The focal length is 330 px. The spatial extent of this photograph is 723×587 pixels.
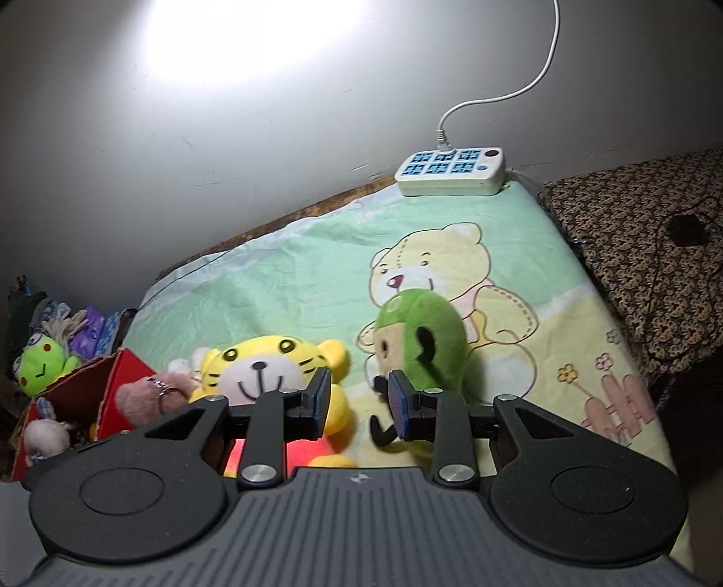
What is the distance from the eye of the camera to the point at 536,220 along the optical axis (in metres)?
0.37

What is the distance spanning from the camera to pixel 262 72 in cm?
45.6

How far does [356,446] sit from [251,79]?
55.8 centimetres

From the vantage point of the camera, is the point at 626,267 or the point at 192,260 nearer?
the point at 626,267

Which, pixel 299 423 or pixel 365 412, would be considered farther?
pixel 365 412

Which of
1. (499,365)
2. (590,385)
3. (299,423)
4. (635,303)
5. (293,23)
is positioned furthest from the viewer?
(293,23)

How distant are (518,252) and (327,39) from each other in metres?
0.43

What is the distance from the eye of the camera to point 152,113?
0.47 meters

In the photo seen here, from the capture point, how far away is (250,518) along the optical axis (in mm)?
43

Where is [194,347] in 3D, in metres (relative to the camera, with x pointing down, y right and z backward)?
(0.081, -0.250, -0.457)

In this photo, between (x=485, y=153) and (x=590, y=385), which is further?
(x=485, y=153)

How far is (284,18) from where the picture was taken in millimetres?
392

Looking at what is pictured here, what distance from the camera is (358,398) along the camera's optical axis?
1.004 feet

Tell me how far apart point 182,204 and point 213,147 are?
0.492 feet

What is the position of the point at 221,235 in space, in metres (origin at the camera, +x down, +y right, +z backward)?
(-0.125, -0.302, -0.673)

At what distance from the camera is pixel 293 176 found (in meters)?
0.60

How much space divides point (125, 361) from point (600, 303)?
0.48 metres

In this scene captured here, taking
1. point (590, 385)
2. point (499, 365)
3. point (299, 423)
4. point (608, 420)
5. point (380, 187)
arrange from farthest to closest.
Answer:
point (380, 187) > point (499, 365) > point (590, 385) > point (608, 420) > point (299, 423)

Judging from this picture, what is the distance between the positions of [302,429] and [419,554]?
0.199 ft

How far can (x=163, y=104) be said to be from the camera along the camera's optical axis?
466 millimetres

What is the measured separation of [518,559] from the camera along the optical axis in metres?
0.03

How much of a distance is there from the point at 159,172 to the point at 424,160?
51.2 cm

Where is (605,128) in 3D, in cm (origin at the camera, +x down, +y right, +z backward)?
(-34.9, 51.6, -50.9)
